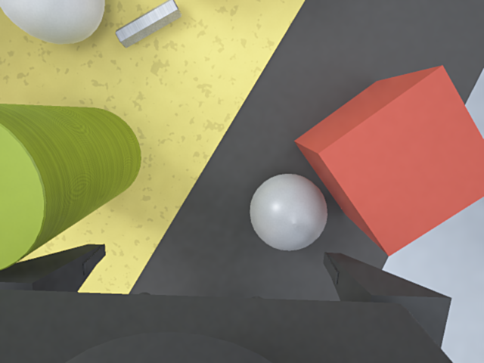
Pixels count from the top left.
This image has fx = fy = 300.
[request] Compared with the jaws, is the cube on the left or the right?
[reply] right
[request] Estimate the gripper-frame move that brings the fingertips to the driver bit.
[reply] 33 millimeters to the left; 110 millimeters up; 25 millimeters forward
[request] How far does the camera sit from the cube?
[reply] approx. 116 millimeters
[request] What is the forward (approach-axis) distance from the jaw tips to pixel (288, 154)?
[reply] approx. 35 millimeters
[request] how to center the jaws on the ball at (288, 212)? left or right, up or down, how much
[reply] 34 millimeters to the right; 22 millimeters up
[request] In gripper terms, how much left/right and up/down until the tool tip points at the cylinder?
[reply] 44 millimeters to the left; 49 millimeters up
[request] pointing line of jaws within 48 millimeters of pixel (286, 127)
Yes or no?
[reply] no
